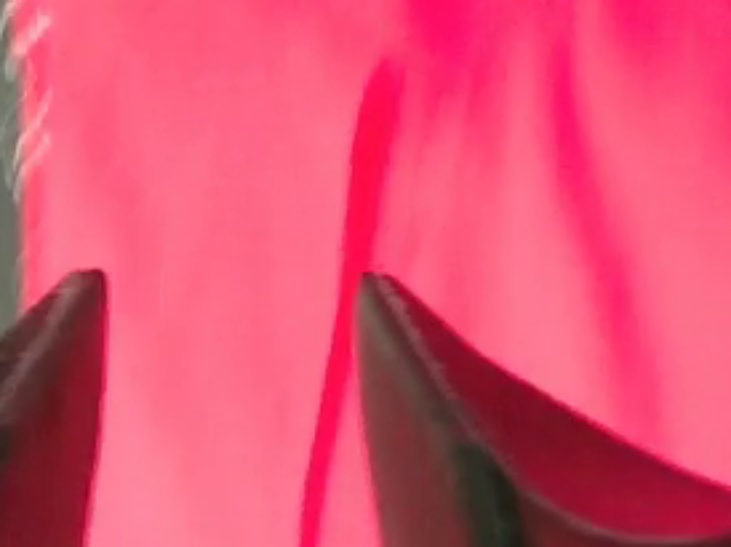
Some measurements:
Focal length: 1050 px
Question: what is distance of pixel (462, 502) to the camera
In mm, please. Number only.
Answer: 80

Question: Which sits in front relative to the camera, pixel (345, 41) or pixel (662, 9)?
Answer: pixel (662, 9)

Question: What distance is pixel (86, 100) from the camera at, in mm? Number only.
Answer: 302

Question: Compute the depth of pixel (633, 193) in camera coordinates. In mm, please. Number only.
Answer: 229

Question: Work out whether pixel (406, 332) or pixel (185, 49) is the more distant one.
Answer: pixel (185, 49)

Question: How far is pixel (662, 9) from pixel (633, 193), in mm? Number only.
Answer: 40

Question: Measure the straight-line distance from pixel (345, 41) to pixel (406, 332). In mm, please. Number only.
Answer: 145

